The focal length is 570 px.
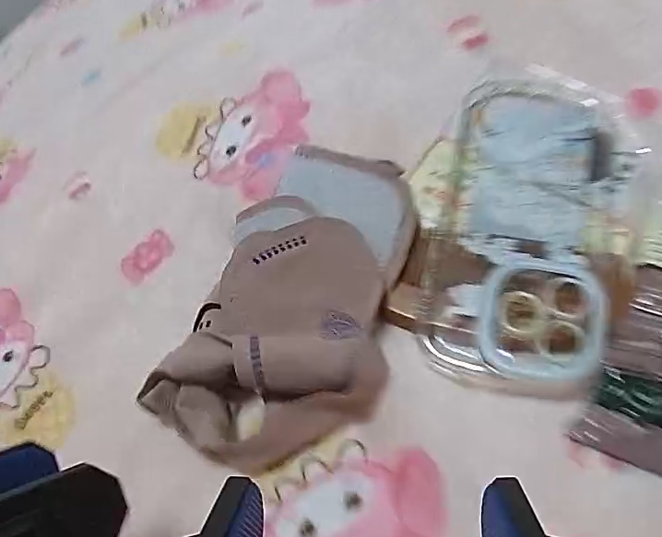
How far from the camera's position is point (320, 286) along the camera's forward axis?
223mm

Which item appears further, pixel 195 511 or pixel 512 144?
pixel 512 144

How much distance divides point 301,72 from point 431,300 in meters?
0.171

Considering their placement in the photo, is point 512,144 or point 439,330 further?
point 512,144

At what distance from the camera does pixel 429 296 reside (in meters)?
0.221

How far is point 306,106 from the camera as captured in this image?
303 millimetres

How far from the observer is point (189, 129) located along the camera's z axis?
0.325m

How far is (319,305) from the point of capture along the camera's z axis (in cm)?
21.9

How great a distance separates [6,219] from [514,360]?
328mm

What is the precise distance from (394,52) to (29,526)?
283 millimetres

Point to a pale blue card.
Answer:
(526, 229)

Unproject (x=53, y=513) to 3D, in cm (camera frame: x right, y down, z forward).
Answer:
(-6.6, 5.5, 11.3)

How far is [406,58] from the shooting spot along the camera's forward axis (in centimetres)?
29.7

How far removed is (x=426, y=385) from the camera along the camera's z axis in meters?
0.209

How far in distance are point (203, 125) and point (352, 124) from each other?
0.093 metres

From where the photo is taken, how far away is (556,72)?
0.861 ft

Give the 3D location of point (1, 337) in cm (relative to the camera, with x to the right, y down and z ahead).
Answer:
(-19.1, 3.4, 28.8)
